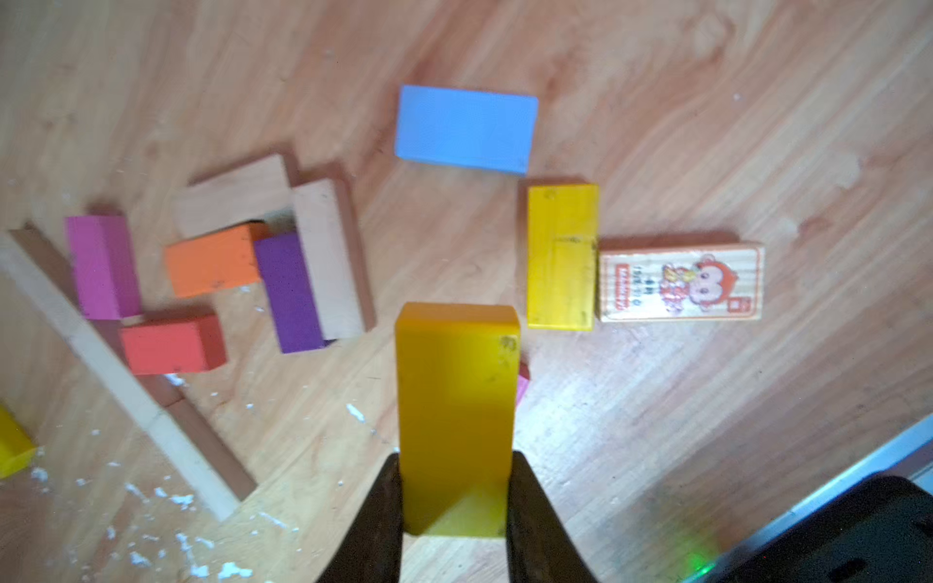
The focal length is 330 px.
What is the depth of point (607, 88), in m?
0.144
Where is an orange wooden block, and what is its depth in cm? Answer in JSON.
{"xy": [212, 262], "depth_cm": 18.3}
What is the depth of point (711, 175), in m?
0.141
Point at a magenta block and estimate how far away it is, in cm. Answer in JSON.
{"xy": [98, 235], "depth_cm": 19.8}
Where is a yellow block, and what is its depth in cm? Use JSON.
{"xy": [455, 341], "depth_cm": 7.2}
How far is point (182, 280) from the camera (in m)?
0.190
